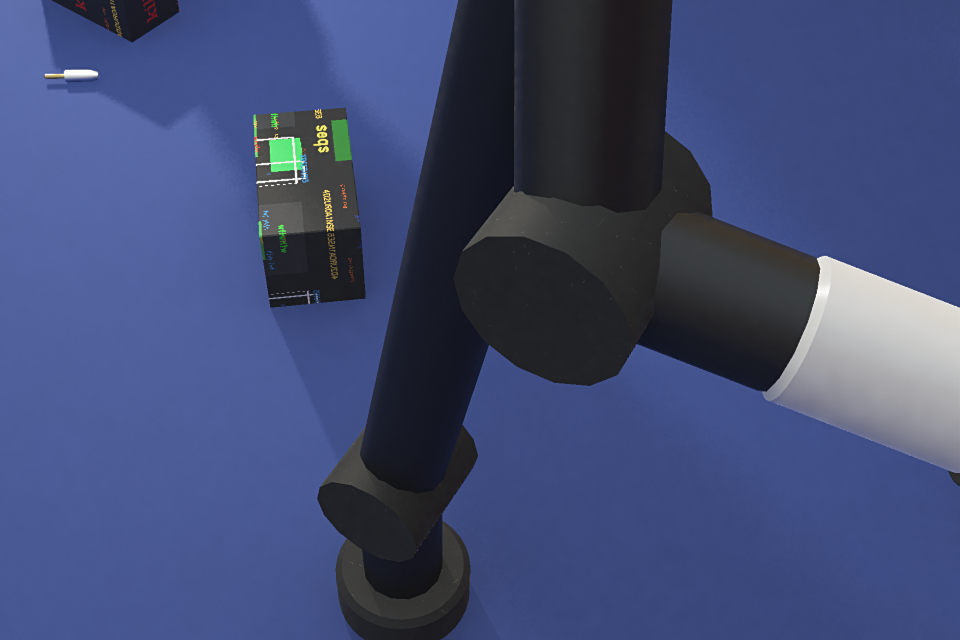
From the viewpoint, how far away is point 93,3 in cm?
112.8

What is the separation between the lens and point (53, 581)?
2.527ft

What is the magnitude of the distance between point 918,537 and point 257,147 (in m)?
0.536

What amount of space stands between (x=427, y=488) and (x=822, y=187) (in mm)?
525

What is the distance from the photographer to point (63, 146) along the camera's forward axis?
103.6cm

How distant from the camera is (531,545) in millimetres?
795

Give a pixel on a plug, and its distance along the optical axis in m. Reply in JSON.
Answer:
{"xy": [75, 76], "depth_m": 1.084}

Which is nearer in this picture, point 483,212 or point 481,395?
point 483,212

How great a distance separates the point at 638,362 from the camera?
2.940ft

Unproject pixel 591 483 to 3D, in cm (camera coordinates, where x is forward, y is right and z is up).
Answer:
(82.7, 7.4, -10.8)

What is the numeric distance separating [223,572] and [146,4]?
576 mm

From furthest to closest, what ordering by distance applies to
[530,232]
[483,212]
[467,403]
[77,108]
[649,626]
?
1. [77,108]
2. [649,626]
3. [467,403]
4. [483,212]
5. [530,232]

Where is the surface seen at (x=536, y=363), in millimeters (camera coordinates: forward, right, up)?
(404, 18, -14)

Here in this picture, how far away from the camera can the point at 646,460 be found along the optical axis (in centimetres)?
84.0

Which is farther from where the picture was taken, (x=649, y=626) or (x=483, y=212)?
(x=649, y=626)

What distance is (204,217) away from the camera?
984mm

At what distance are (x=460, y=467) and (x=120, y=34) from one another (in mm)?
654

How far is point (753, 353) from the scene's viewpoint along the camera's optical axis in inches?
15.25
